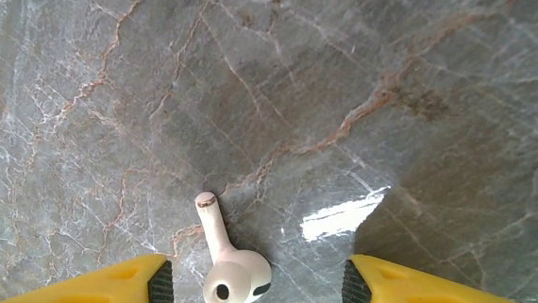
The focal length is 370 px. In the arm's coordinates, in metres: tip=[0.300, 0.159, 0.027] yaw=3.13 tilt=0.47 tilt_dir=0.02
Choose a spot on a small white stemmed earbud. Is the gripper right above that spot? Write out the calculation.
Small white stemmed earbud: pixel (231, 273)
Spot straight below the gripper: (277, 241)
Error right in the image: about -0.008 m
Error up in the image: about -0.003 m
Image right, in the arm's axes = (cos(yaw), sin(yaw)) = (cos(3.13), sin(3.13)) = (-1.000, 0.012)
Image up, in the arm's axes = (-sin(yaw), cos(yaw)) = (-0.012, -1.000)
Move = error right * image right + error up * image up = -0.008 * (-1.000, 0.012) + (-0.003) * (-0.012, -1.000) = (0.008, 0.003) m
Goal = tip + move = (0.300, 0.159) + (0.008, 0.003) = (0.308, 0.162) m
Distance to move = sqrt(0.008^2 + 0.003^2) = 0.009 m
Lined up (within 0.02 m)? 0.009 < 0.02, so yes
